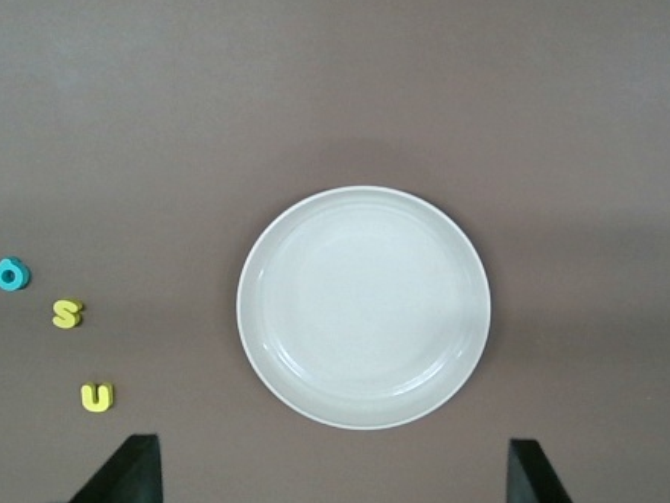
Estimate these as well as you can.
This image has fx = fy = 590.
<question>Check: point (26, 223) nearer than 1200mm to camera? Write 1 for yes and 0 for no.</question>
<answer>1</answer>
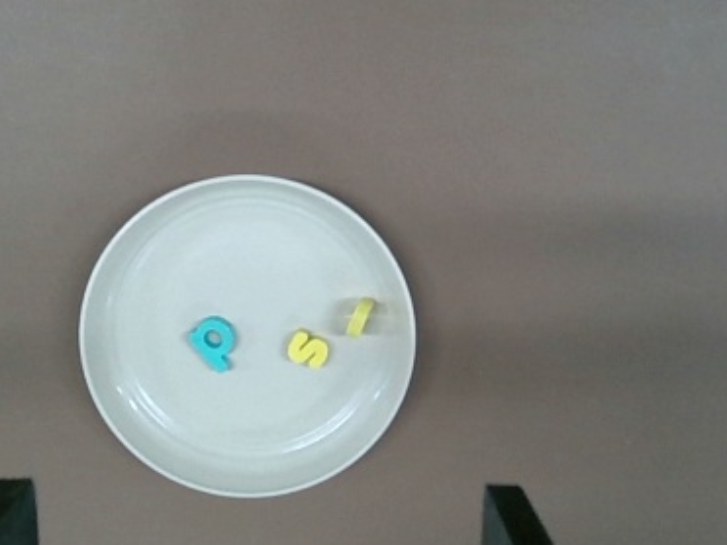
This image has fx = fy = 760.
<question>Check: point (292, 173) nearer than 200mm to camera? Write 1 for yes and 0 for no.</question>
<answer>0</answer>
